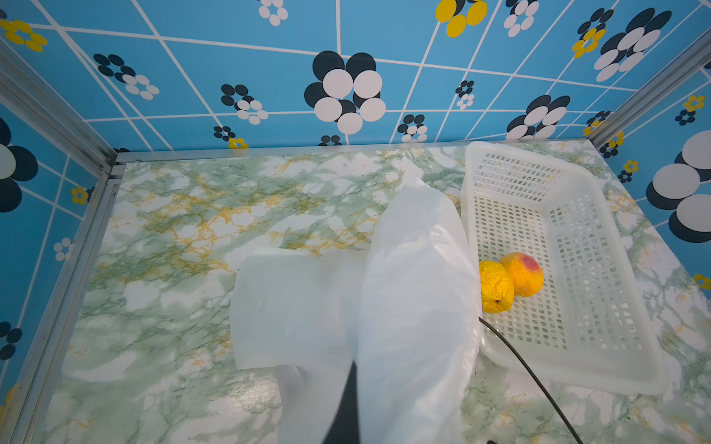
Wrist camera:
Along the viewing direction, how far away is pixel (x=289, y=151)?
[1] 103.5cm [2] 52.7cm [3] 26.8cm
2

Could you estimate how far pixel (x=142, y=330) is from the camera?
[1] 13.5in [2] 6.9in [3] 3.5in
1

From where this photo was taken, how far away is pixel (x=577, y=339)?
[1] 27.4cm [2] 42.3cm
2

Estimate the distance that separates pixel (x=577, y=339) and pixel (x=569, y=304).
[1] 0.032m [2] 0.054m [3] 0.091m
2

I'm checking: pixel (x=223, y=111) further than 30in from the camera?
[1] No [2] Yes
1

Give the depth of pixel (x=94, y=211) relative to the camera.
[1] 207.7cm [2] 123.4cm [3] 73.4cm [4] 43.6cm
4

